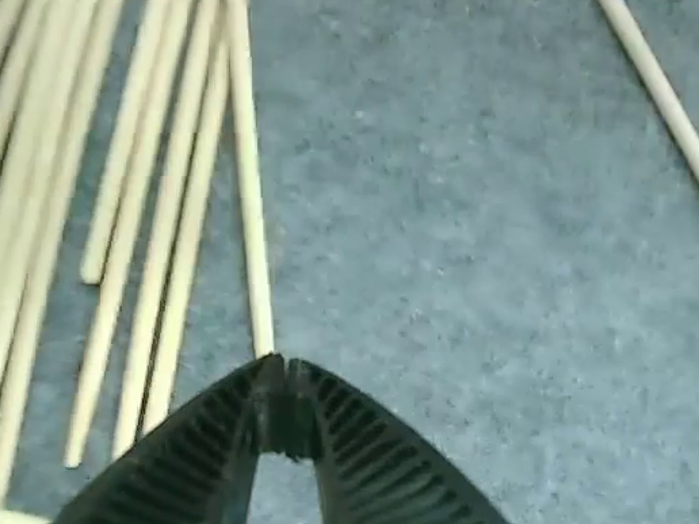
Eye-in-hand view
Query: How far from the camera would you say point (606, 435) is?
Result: about 7.9 inches
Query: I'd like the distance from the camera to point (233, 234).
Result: about 7.0 inches
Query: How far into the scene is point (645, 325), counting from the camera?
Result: about 8.0 inches
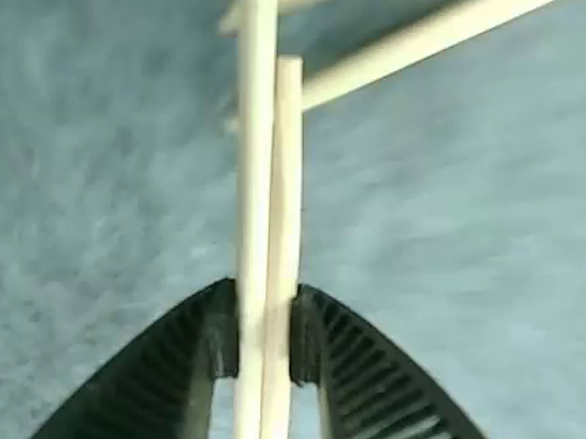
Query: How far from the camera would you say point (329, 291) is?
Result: about 7.4 inches
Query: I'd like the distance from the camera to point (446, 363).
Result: about 8.2 inches
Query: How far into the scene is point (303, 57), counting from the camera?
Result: about 6.4 inches
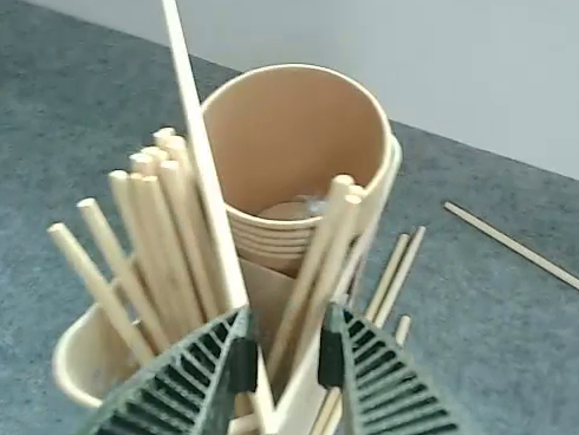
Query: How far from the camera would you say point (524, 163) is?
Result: about 17.0 inches
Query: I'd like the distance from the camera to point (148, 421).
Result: about 3.6 inches
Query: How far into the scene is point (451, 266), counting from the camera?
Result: about 14.8 inches
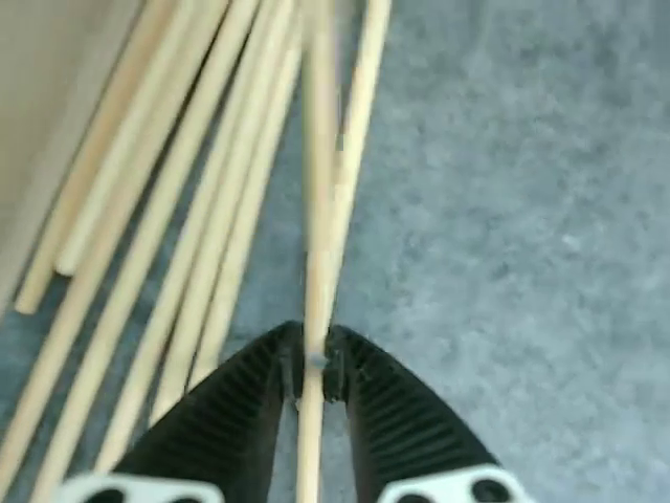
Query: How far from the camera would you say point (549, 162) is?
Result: about 5.0 inches
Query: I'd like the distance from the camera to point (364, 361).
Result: about 4.4 inches
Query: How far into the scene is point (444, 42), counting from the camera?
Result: about 4.8 inches
